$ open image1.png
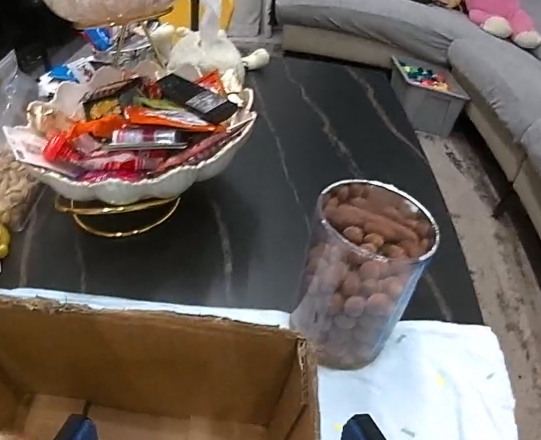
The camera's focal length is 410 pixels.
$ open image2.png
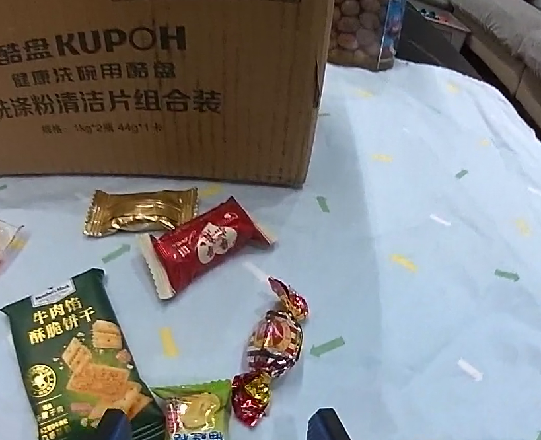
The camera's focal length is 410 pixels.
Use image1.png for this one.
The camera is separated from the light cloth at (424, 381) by 34.9 cm.
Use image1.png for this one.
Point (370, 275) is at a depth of 28.3 cm.
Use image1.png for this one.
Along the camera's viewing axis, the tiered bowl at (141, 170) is 40.8 cm out.
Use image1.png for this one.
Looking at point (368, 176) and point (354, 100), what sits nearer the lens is point (368, 176).
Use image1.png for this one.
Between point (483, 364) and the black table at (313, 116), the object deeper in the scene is the black table at (313, 116).
